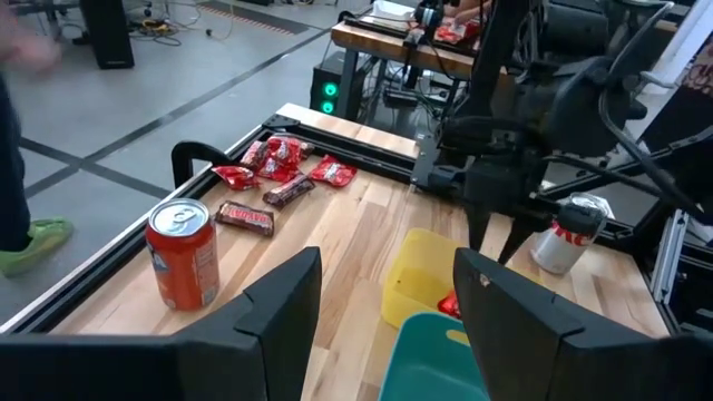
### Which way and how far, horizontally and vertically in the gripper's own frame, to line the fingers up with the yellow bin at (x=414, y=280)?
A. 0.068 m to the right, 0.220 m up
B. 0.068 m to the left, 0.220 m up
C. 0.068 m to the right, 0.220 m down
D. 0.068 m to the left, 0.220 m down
C. 0.068 m to the right, 0.220 m down

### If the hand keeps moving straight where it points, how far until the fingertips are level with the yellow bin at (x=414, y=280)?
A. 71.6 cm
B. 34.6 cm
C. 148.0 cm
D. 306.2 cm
B. 34.6 cm

